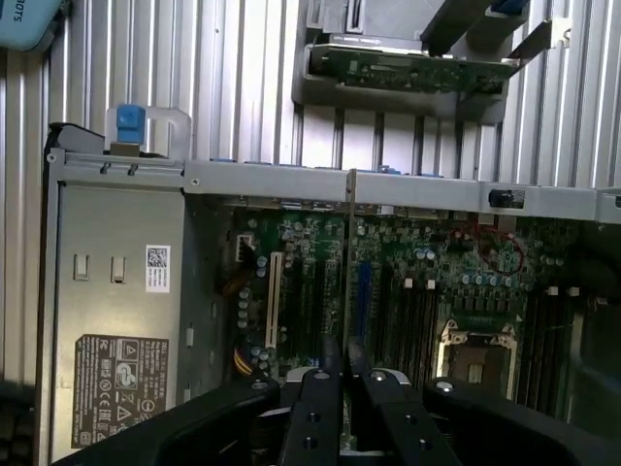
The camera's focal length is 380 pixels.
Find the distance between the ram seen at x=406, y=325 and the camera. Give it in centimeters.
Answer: 36.1 centimeters
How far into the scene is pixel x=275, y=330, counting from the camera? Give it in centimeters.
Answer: 34.9 centimeters
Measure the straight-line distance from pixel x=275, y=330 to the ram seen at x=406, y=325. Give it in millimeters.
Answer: 123 millimeters
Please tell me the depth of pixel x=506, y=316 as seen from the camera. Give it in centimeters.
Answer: 36.5 centimeters
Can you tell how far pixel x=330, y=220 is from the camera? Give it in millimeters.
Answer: 356 millimeters
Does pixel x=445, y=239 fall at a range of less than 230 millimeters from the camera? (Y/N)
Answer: N
